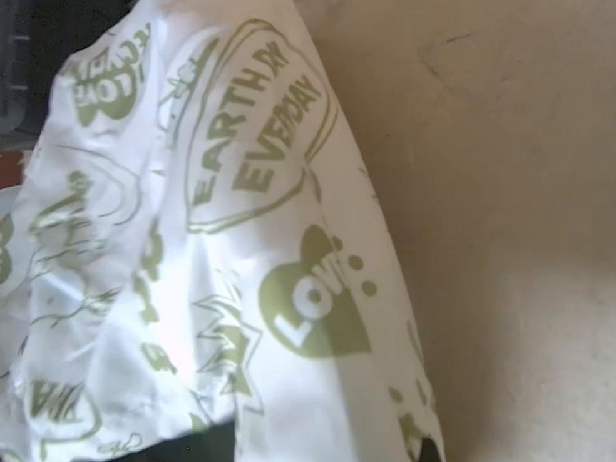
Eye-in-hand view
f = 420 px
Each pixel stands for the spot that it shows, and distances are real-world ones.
measured distance the spot at pixel 99,378 to the spot at pixel 576,419:
0.158 metres
the spot at pixel 427,441 ↔ the spot at pixel 59,228 distance:
0.186 metres
deeper object, the spot at pixel 99,378 vs the spot at pixel 189,325:
the spot at pixel 99,378
Distance (the spot at pixel 230,96, the spot at pixel 189,325):
0.060 metres
the spot at pixel 59,228 depth from viewpoint:
0.214 metres
the spot at pixel 576,419 depth (from camera):
0.117 metres
